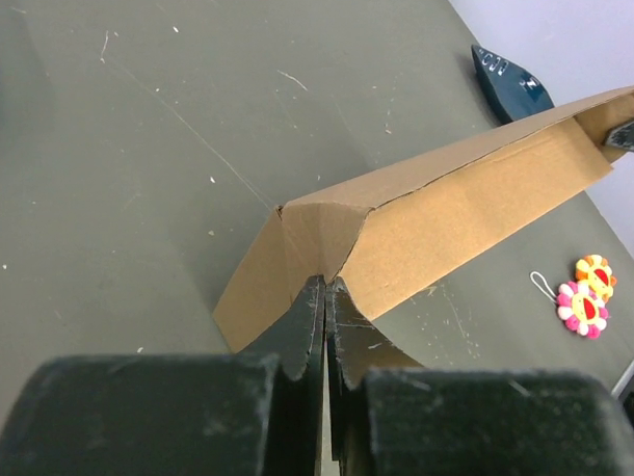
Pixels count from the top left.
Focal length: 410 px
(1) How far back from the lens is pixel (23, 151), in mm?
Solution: 315 mm
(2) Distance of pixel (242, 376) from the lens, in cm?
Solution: 3.4 cm
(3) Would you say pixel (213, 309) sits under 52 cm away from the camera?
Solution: yes
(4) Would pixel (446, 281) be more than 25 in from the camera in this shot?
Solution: no
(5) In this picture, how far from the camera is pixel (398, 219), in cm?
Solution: 19.3 cm
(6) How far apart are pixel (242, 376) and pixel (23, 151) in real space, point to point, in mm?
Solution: 367 mm
